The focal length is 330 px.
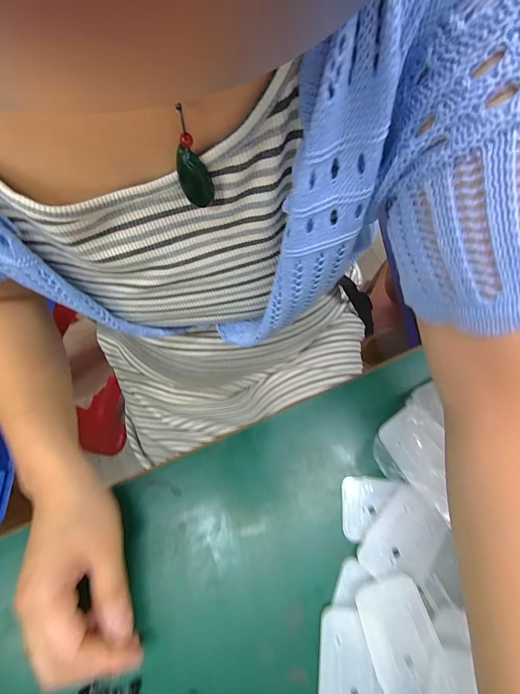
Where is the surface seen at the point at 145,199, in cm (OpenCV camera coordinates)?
(-6.2, -8.1, 17.8)

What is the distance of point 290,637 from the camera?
0.225 metres

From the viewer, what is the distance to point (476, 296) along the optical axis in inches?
5.64

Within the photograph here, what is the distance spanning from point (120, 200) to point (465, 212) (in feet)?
0.544

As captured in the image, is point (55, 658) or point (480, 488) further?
point (55, 658)

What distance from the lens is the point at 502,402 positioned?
6.09 inches

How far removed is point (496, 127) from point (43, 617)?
0.318 metres

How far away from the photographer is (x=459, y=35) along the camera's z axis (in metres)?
0.108

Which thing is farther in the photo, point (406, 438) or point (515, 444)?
point (406, 438)

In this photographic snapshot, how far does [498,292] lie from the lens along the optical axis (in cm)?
13.7

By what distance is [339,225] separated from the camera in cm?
17.0

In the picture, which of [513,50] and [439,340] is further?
[439,340]

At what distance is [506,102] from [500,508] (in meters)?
0.164

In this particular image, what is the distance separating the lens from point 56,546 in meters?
0.205

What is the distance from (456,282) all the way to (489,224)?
0.026 metres

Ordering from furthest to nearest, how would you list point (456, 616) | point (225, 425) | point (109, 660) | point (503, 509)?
point (225, 425) > point (456, 616) > point (109, 660) > point (503, 509)

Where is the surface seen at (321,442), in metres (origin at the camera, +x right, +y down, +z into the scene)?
(0.053, 0.081, 0.277)

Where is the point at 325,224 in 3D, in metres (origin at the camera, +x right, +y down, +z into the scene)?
(0.034, -0.064, 0.170)

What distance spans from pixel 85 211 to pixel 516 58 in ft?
0.616

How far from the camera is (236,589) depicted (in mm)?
237

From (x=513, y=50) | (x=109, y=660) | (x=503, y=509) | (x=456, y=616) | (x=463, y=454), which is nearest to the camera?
(x=513, y=50)

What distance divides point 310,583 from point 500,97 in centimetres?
29.0

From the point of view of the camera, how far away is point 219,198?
17.6 cm
